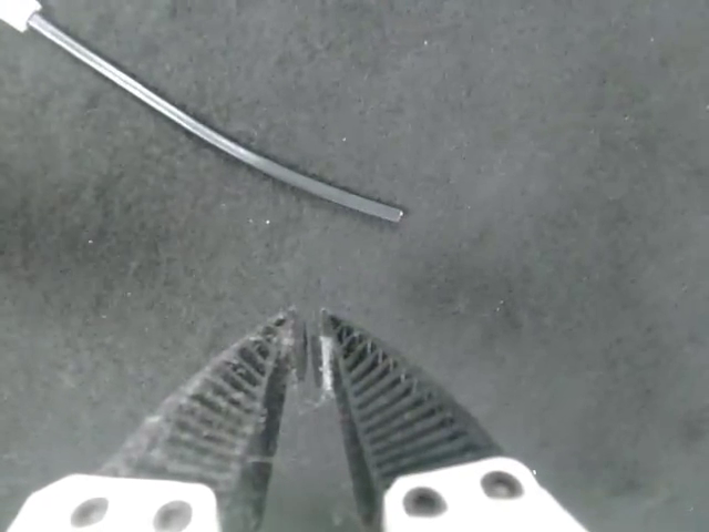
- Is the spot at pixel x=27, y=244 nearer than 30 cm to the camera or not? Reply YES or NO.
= YES
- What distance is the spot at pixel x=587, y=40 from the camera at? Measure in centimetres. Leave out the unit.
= 18.1
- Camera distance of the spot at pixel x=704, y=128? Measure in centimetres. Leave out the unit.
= 19.5
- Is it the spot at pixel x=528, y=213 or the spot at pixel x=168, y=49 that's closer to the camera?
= spot at pixel x=168, y=49
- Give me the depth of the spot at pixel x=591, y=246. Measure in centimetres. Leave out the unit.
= 19.8
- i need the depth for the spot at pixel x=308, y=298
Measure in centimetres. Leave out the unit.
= 18.5
